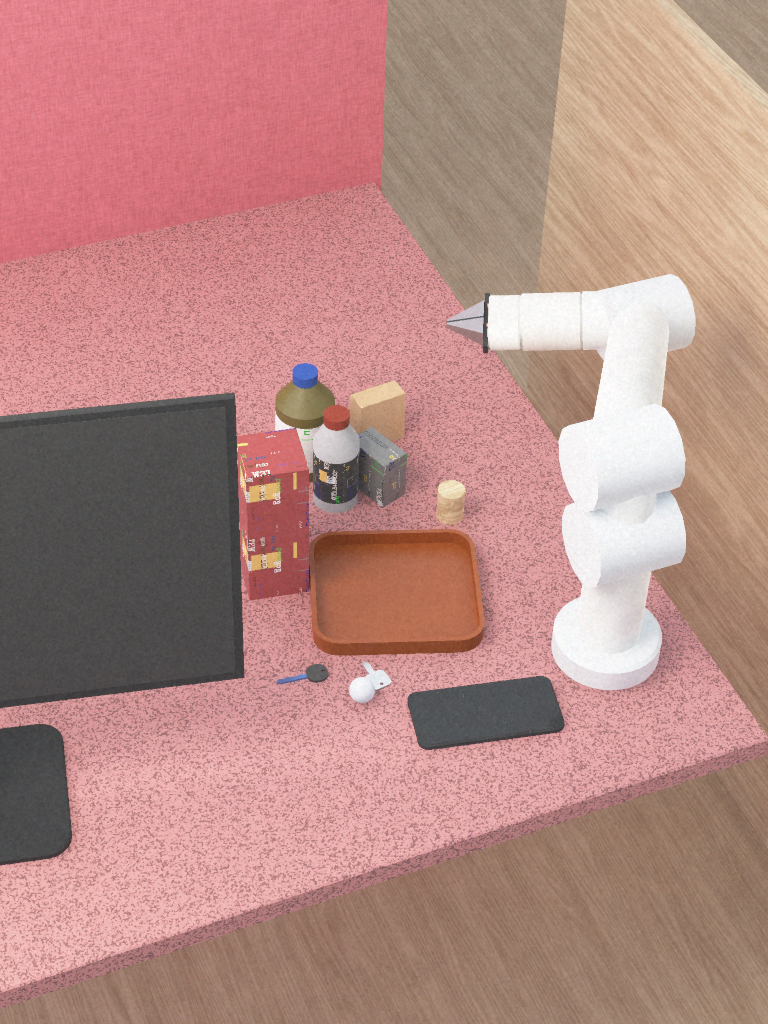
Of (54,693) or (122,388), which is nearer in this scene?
(54,693)

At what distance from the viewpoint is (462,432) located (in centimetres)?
242.1

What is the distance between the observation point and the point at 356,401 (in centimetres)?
234.6

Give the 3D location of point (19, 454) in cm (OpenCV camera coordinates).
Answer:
(-31.2, -4.9, 168.1)

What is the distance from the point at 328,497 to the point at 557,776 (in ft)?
1.505

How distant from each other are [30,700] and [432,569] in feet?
1.769

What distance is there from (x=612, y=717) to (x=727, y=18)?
2820 mm

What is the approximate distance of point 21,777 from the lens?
79.00 inches

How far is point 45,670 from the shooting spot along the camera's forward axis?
1874 millimetres

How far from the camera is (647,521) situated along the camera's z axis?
6.565ft

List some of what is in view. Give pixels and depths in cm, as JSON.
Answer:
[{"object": "phone", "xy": [485, 712], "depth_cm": 208.8}, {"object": "key", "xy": [377, 677], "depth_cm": 212.6}]

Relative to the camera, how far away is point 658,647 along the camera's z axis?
212.9cm

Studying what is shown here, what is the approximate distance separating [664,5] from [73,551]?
1.183m

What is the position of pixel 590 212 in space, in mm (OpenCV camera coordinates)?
(299, -434, 2848)

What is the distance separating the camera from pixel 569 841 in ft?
9.290

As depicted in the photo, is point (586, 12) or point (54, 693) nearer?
point (54, 693)

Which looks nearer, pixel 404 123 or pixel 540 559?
pixel 540 559

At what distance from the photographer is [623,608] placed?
2.069 m
